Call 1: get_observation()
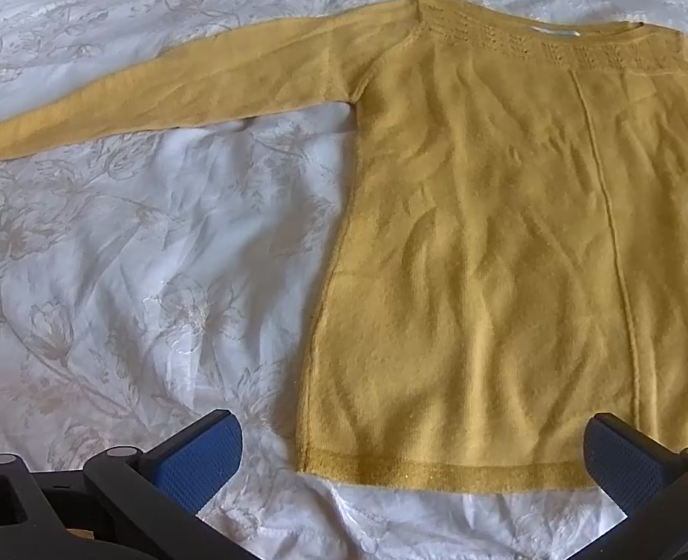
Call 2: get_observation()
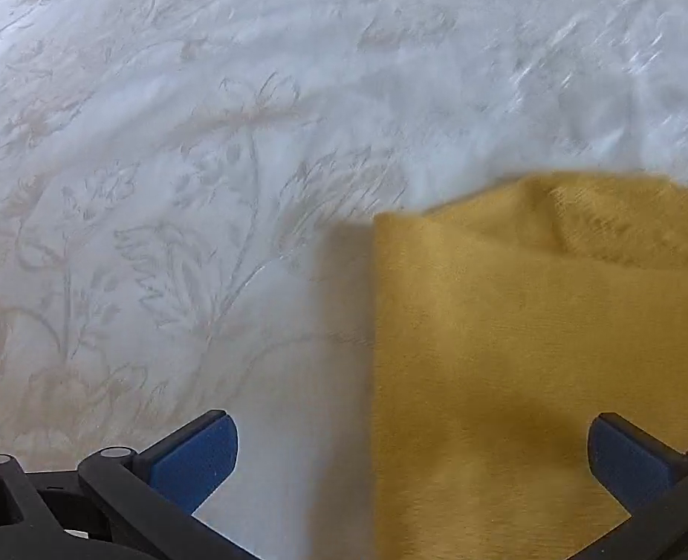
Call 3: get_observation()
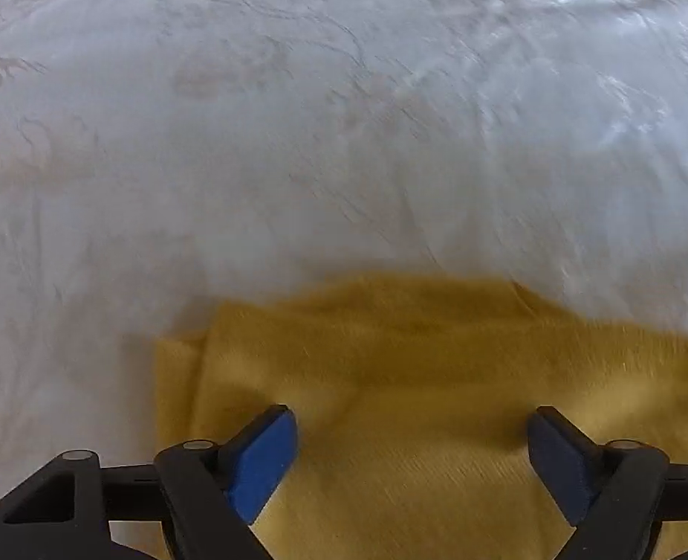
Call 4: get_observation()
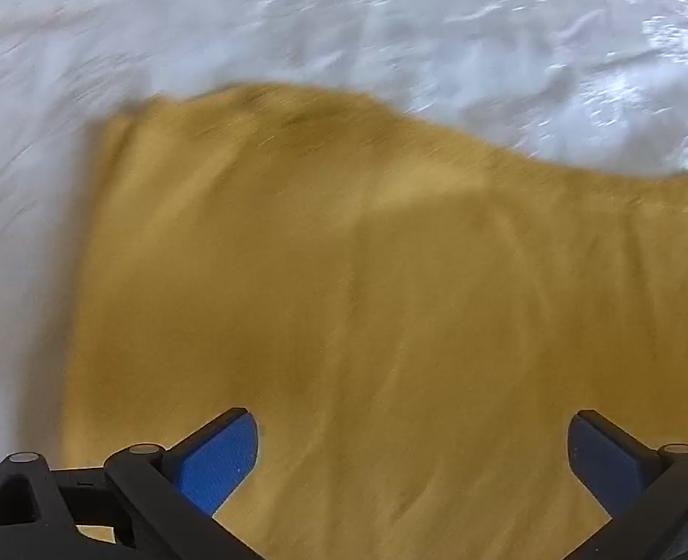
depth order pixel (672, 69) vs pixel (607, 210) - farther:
pixel (672, 69)
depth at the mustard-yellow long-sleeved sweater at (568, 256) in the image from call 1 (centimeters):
35
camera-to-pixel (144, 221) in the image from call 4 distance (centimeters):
20
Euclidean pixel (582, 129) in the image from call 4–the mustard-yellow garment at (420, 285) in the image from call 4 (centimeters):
13
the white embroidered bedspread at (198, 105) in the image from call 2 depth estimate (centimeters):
26
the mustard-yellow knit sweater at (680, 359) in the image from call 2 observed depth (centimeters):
15
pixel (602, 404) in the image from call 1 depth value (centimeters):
30
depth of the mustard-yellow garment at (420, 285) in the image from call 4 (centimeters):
20
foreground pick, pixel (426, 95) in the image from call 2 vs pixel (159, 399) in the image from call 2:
pixel (159, 399) in the image from call 2
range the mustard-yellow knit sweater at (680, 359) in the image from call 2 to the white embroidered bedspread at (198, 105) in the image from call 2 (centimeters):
24
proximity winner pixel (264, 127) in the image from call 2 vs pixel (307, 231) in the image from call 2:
pixel (307, 231) in the image from call 2
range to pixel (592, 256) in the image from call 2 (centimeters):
17
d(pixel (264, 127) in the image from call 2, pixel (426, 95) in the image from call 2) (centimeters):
7
